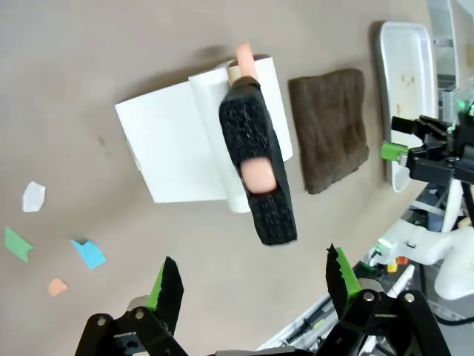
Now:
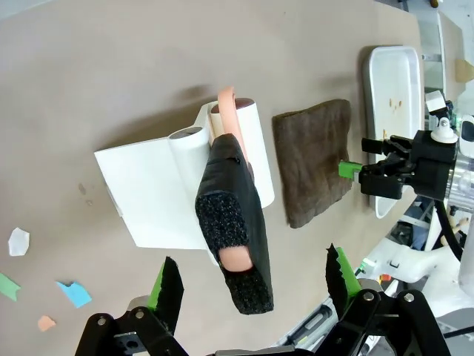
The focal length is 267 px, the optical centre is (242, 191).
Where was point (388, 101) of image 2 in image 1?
[400, 76]
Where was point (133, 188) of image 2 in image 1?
[153, 138]
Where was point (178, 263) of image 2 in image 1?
[196, 224]
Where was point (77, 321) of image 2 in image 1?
[90, 283]
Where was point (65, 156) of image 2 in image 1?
[85, 109]
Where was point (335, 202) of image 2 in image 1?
[352, 171]
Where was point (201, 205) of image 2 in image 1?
[225, 112]
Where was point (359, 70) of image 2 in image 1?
[370, 43]
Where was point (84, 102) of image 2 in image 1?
[105, 58]
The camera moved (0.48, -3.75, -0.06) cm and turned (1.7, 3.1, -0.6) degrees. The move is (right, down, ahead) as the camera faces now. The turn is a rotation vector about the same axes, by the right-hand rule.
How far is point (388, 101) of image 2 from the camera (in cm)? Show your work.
In image 1: (400, 76)
Lens distortion: too large to triangulate
Estimated depth: about 51.2 cm
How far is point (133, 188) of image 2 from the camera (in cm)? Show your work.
In image 1: (153, 138)
Lens distortion: too large to triangulate
Estimated depth: about 21.5 cm
